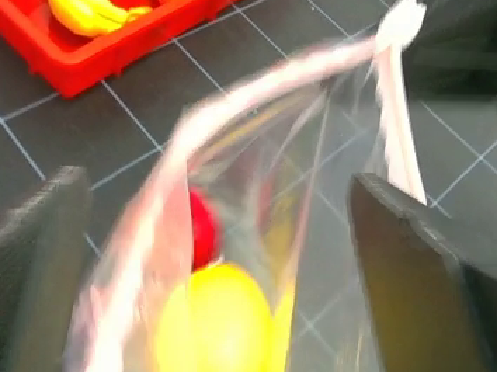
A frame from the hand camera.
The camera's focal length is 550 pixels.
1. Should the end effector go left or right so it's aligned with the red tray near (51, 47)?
Left
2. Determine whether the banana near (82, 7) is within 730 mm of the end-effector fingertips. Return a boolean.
True
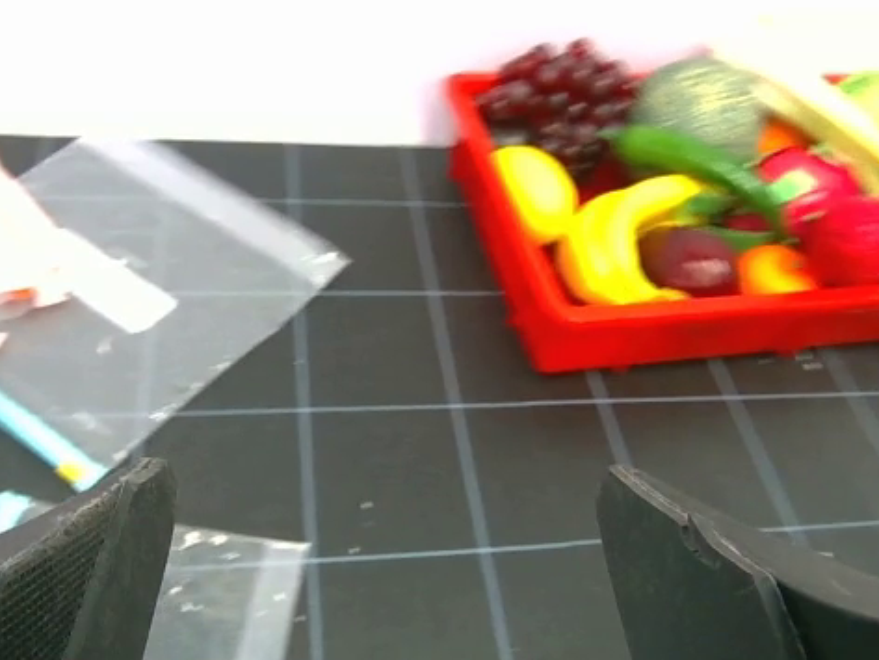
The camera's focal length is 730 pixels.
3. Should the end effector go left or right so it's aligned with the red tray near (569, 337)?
Right
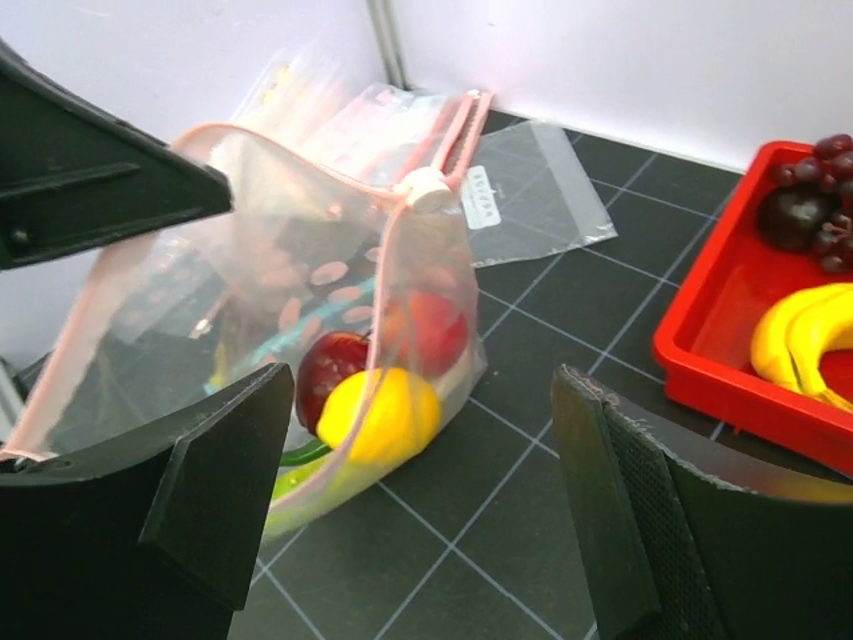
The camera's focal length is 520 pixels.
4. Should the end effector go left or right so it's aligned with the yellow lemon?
Left
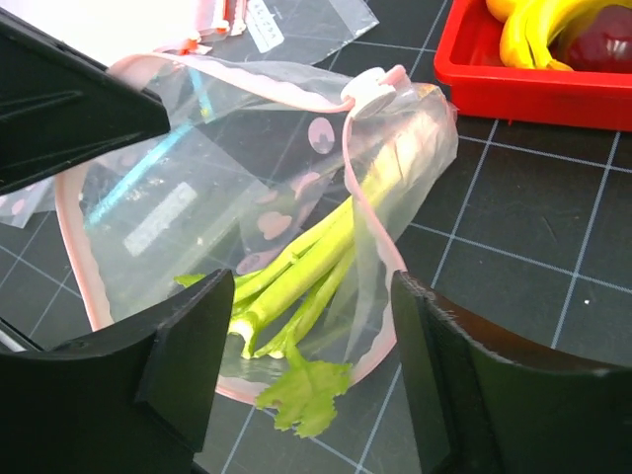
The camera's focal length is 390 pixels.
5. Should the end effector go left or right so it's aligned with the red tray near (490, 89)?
Right
